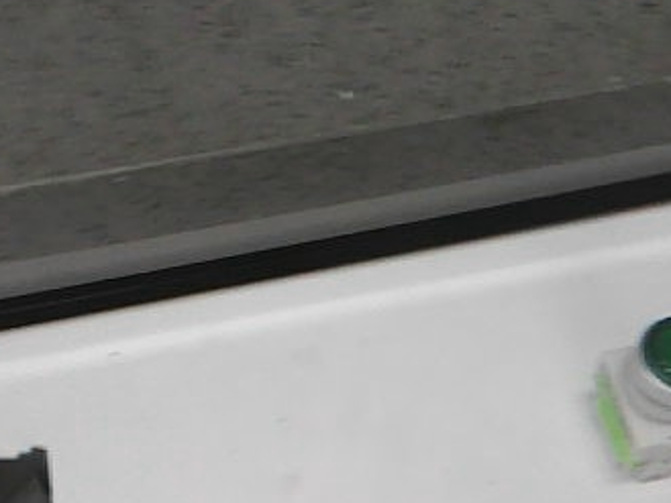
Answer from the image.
Of pixel (x=480, y=349) and pixel (x=215, y=84), the one farther from the camera is pixel (x=480, y=349).
The camera sees pixel (x=82, y=214) at a depth of 33.3 centimeters.
Of pixel (x=517, y=110) and pixel (x=574, y=339), the one sitting further away is pixel (x=574, y=339).
Pixel (x=162, y=337) lies at roughly 39.6 centimeters from the camera.
The distance from the camera to pixel (x=396, y=312) is 40.2 centimeters.
The real-world distance between pixel (x=162, y=337) and pixel (x=396, y=312) is approximately 9.4 centimeters.
A string stretched from pixel (x=82, y=214) to pixel (x=574, y=339) would measure 19.5 centimeters.
The distance from pixel (x=215, y=84) to pixel (x=517, y=110) is 10.2 centimeters.
